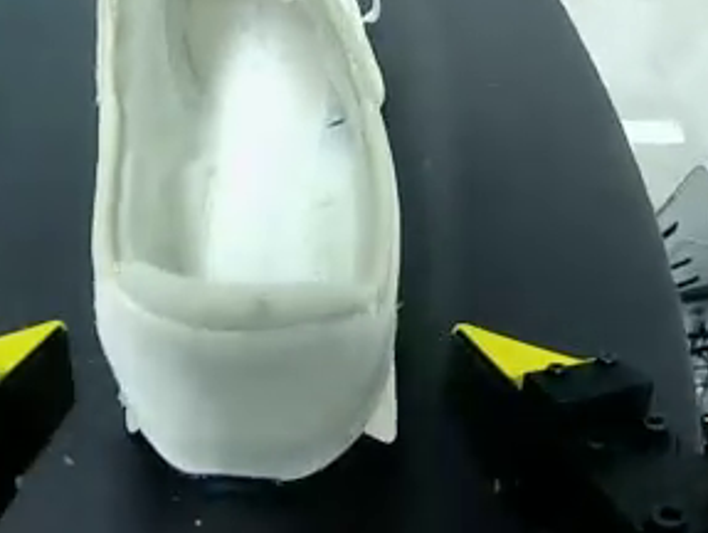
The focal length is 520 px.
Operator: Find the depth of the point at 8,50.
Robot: The camera is 24.5cm from the point at 8,50.
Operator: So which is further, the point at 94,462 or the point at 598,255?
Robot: The point at 598,255 lies farther out.
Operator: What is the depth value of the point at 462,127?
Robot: Maybe 23.8cm.
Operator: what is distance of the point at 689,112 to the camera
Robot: Looks like 131.8cm.
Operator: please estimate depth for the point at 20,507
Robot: Maybe 14.9cm.
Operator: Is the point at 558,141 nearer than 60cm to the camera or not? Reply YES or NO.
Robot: YES
